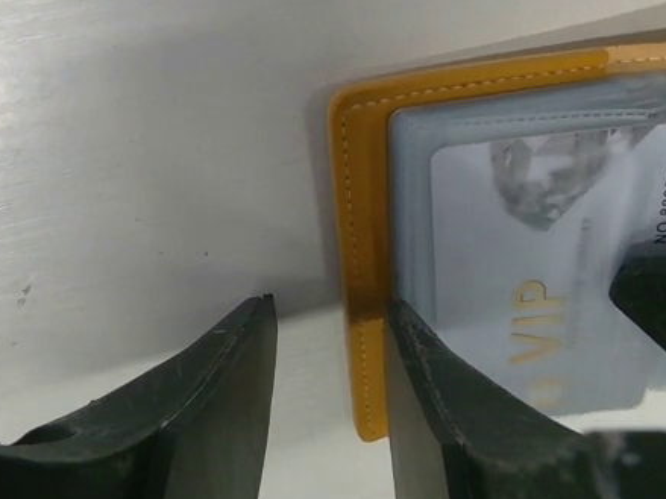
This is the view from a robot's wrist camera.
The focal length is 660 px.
At what distance from the camera does pixel column 640, row 308 appear? -> 14.1 centimetres
At what distance from the camera does pixel column 375, row 219 appear? -> 14.5 centimetres
At what distance from the camera does pixel column 480, row 386 appear? -> 9.2 centimetres
At what distance from the camera does pixel column 84, row 196 appear? -> 12.7 centimetres
At what distance from the camera does pixel column 328, row 492 appear? -> 19.9 centimetres
At what distance from the camera does pixel column 451, row 79 appear? -> 13.1 centimetres
